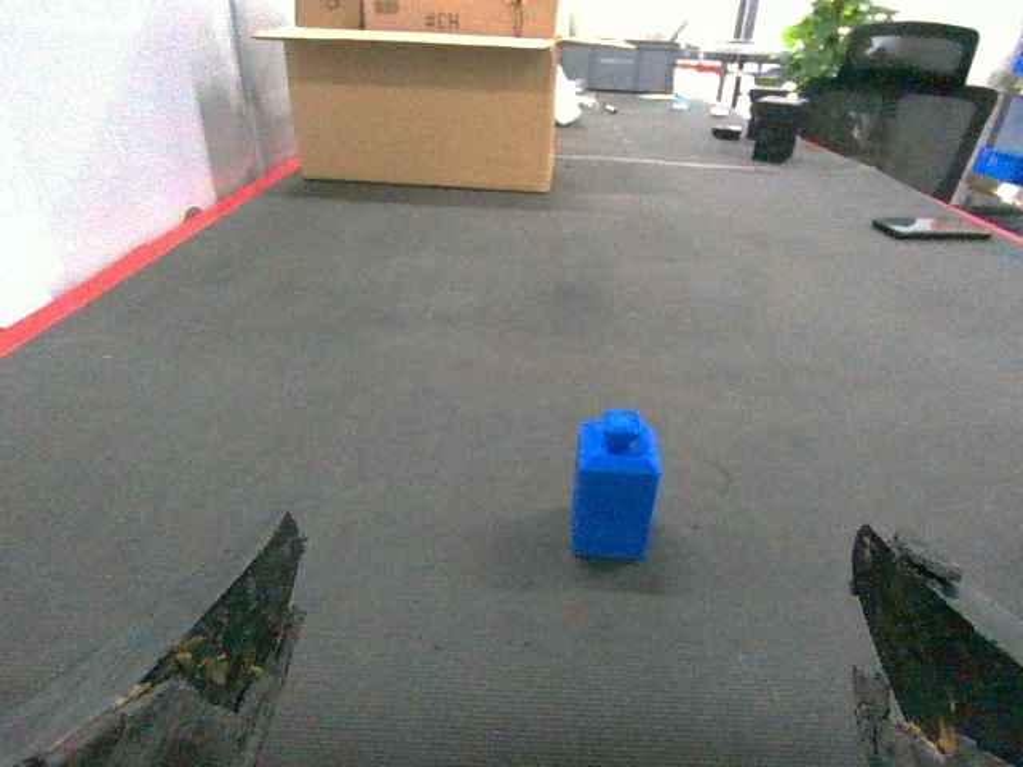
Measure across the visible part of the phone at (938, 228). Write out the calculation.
Real span ≈ 17.7 cm
Opposite edges: (875, 228), (983, 228)
Span in pixels = 983 − 875 = 108 px
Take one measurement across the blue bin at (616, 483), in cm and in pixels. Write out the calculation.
Real span ≈ 4.6 cm
Opposite edges: (576, 480), (657, 488)
Span in pixels = √((657 − 576)² + (488 − 480)²) = 81 px
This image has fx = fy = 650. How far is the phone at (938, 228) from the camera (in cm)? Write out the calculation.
Depth = focal length × real span ÷ span in pixels = 650 × 17.7 ÷ 108 = 106.5 cm
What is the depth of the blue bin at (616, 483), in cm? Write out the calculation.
Depth = focal length × real span ÷ span in pixels = 650 × 4.6 ÷ 81 = 36.9 cm
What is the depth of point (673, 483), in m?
0.461
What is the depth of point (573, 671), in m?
0.333
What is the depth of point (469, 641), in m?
0.345
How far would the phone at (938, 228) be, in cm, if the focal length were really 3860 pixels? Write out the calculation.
Depth = focal length × real span ÷ span in pixels = 3860 × 17.7 ÷ 108 = 632.6 cm
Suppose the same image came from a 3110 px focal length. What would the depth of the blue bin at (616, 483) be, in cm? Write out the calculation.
Depth = focal length × real span ÷ span in pixels = 3110 × 4.6 ÷ 81 = 176.6 cm
